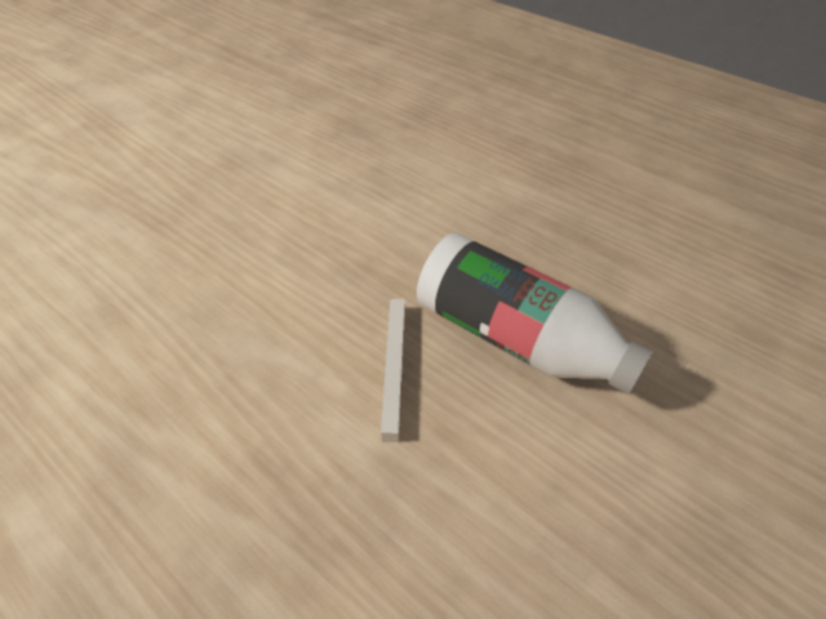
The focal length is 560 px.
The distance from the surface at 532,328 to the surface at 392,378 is 9 centimeters.
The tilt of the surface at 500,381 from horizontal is 0 deg.
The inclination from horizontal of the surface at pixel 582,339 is 44 deg.
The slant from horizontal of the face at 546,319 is 33 deg.
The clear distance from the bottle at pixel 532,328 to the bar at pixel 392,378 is 1 centimeter.
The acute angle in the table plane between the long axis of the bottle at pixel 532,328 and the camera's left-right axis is 37 deg.
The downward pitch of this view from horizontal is 50 deg.
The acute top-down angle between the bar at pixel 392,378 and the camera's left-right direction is 88 deg.
